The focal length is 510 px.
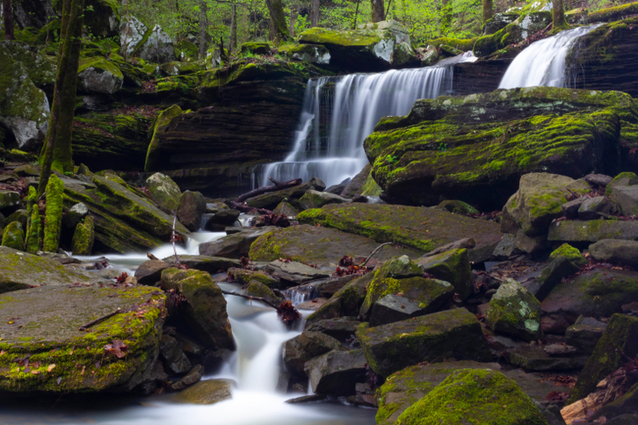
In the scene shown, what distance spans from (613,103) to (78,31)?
1207 centimetres

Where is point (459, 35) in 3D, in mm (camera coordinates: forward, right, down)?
(26146, 7093, -9004)

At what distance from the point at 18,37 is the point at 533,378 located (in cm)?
2237

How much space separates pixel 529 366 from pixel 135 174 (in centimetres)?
1471

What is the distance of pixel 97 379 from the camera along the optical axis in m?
4.33

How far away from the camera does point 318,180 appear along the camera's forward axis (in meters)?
14.6

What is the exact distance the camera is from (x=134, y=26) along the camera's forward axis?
21.1 meters

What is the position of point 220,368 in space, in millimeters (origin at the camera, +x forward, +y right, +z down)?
(5900, -1144, 1794)

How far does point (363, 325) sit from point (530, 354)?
5.63 ft

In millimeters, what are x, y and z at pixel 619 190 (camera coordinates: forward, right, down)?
(7389, 4205, -307)

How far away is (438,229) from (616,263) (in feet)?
10.1

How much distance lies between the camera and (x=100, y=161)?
16.3m

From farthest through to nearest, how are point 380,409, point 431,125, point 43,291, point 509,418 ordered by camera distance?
point 431,125 → point 43,291 → point 380,409 → point 509,418

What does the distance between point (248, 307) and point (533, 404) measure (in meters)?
4.28

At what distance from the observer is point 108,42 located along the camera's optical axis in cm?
2003

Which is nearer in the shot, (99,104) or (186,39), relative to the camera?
(99,104)

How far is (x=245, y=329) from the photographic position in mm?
6511

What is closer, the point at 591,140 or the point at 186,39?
the point at 591,140

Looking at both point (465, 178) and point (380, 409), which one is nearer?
point (380, 409)

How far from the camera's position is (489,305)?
5.99 meters

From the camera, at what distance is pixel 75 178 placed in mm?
11553

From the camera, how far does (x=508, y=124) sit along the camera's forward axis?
35.3ft

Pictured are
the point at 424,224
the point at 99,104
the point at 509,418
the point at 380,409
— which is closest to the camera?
the point at 509,418
